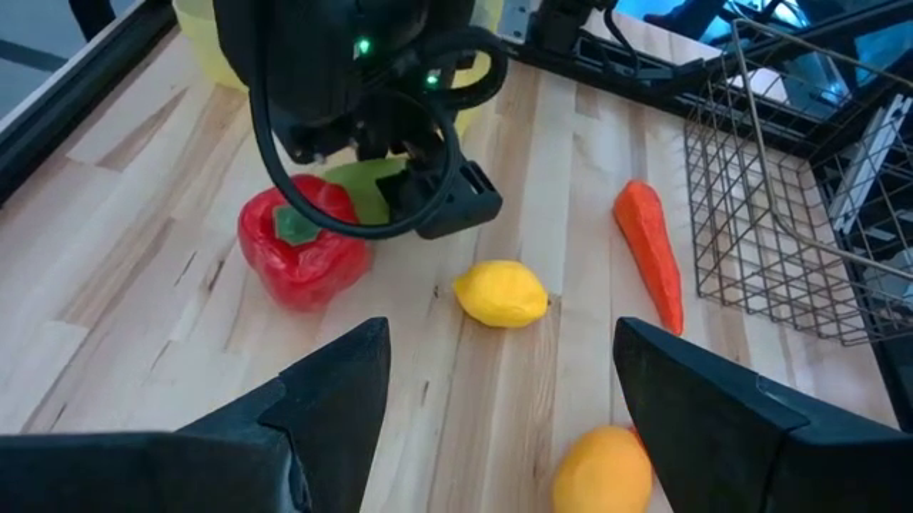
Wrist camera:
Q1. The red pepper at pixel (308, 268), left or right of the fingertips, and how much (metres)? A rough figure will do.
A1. 0.10 m left.

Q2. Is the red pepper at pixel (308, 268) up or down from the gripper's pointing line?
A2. Down.

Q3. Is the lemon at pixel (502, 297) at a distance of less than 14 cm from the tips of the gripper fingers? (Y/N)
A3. N.

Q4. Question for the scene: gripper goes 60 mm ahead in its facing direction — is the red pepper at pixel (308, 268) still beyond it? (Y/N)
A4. Y.

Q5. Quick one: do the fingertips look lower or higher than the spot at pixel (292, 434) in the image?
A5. Higher.

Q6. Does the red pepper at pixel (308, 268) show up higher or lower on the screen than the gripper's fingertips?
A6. Higher.

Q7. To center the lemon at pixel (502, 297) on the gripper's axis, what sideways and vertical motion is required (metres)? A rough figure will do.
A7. 0.02 m right and 0.08 m down.

